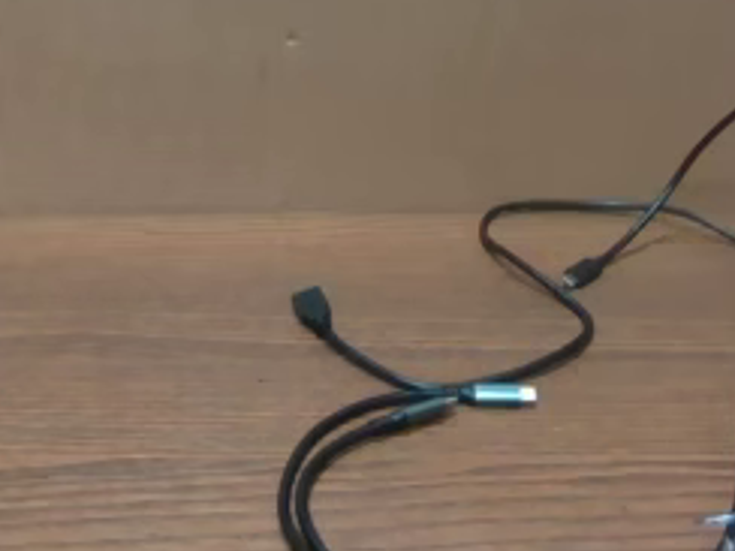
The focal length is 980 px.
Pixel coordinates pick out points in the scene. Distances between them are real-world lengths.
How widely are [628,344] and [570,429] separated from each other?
83 millimetres

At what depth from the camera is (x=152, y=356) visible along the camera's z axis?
469 millimetres

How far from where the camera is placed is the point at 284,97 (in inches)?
23.55

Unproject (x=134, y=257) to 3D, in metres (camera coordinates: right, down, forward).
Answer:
(-0.138, -0.011, 0.563)

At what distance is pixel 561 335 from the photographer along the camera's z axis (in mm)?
506

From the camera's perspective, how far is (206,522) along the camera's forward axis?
1.204 feet

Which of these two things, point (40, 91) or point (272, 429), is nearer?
point (272, 429)

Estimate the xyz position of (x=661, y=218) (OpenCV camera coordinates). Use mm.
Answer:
(180, -36, 638)

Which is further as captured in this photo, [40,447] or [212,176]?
[212,176]

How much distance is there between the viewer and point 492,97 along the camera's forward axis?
0.609 meters

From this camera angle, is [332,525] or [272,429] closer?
[332,525]

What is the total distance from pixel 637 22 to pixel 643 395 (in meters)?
0.247

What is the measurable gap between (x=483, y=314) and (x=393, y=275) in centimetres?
6.1

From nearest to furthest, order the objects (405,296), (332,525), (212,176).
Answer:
(332,525)
(405,296)
(212,176)

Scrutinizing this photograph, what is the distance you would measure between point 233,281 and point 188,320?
4.8 centimetres

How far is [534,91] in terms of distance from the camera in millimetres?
610

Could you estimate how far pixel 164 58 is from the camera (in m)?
0.580

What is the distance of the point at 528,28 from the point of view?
59.2 centimetres

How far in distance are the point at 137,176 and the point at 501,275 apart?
0.235m

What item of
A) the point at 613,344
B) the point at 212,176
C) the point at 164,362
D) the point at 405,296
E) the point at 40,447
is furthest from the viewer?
the point at 212,176

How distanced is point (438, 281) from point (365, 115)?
0.404ft

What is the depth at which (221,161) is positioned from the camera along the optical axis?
61.2cm

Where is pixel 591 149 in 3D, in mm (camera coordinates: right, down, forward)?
(137, -79, 630)
